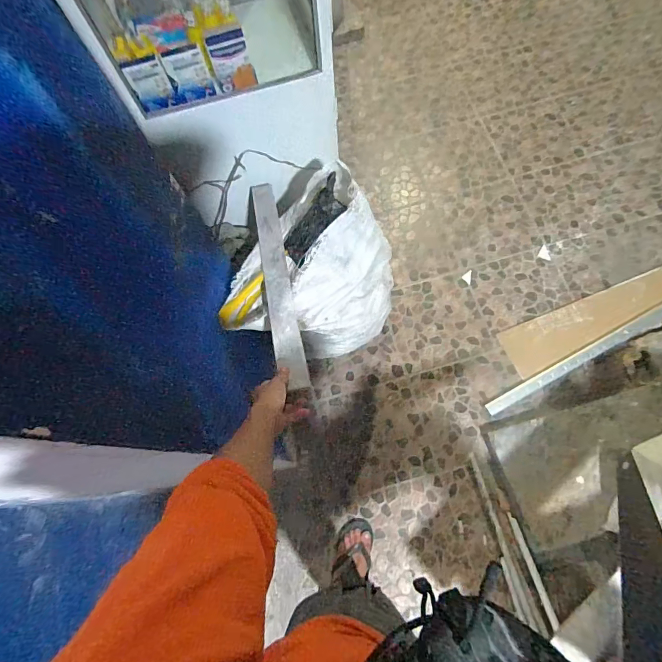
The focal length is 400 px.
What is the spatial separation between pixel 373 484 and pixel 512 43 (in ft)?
6.654

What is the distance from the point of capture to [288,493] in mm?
1263

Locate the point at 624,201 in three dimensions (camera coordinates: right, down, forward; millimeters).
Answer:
(1096, -481, 1498)

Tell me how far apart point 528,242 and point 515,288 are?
0.217m

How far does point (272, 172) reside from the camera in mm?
1107

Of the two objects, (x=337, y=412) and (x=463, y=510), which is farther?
(x=337, y=412)

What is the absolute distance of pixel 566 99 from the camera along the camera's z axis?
1.726 m

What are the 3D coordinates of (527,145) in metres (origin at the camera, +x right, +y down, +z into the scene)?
(0.816, -0.770, 1.671)

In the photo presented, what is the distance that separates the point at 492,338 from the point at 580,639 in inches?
33.71

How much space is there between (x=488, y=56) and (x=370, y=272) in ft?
4.962

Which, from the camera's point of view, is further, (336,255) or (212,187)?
(212,187)

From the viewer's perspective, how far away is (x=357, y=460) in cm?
130.7

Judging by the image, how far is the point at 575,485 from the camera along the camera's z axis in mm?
1205

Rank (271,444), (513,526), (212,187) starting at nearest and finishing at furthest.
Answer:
1. (271,444)
2. (212,187)
3. (513,526)

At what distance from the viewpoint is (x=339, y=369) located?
4.675ft

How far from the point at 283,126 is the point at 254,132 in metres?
0.074

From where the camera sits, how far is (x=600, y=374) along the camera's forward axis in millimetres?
1285

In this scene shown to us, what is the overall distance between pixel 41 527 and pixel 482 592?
1.162m

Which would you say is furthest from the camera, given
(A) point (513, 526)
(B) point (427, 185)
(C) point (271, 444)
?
(B) point (427, 185)

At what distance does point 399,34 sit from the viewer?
76.84 inches

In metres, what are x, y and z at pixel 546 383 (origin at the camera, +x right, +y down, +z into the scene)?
(0.708, 0.172, 1.322)

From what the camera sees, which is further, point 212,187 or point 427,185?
point 427,185

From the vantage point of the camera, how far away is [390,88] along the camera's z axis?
1835mm
